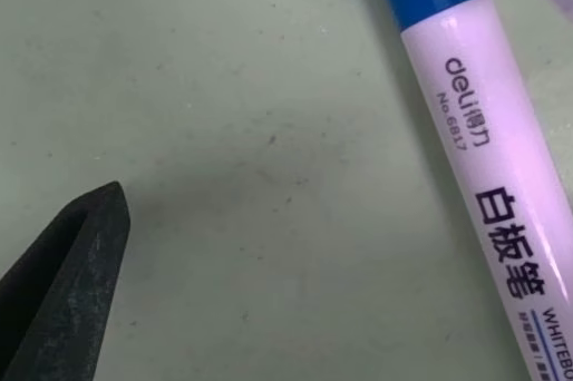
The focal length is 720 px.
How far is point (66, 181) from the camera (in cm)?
13.0
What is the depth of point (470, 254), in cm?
13.0
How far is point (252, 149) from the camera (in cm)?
12.8
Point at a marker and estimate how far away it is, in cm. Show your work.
Location: (527, 242)
Edges: (471, 221), (562, 186)
Span in the image = √((562 - 471)² + (221 - 186)²) = 97 px
Real span ≈ 1.5 cm
Distance from the camera = focal length · real span / span in the image = 720 · 1.5 / 97 = 11.1 cm
